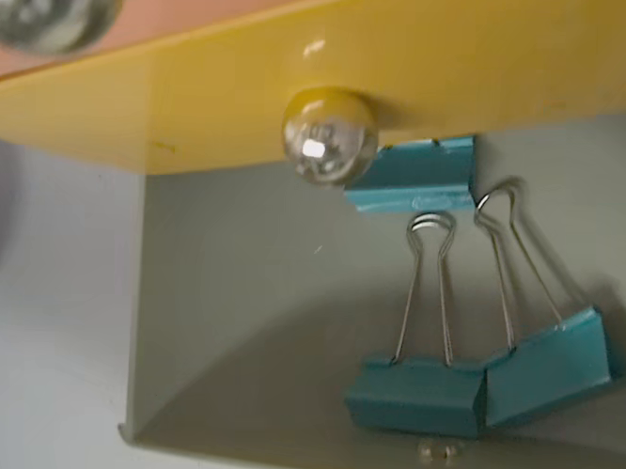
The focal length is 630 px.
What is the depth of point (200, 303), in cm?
24.1
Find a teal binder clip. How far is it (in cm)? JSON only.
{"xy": [560, 367], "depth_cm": 21.1}
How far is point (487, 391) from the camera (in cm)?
22.5
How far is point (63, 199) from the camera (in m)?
0.377
